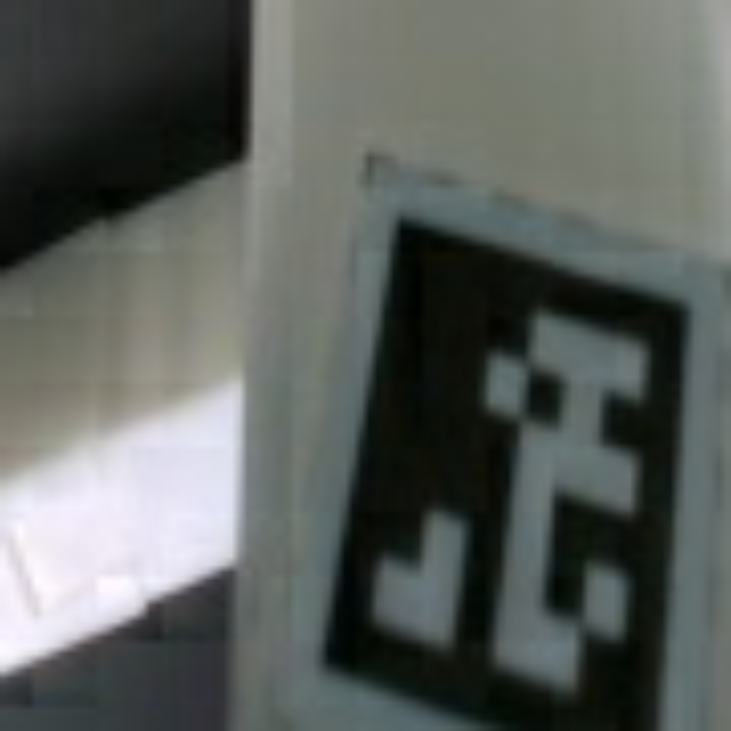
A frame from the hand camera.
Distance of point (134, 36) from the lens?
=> ~19.5 cm
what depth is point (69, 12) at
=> ~19.3 cm
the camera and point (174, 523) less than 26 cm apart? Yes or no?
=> Yes
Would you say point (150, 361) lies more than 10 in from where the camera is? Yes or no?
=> No
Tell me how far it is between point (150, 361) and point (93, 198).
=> ~2.5 cm
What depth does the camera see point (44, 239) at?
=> ~20.8 cm
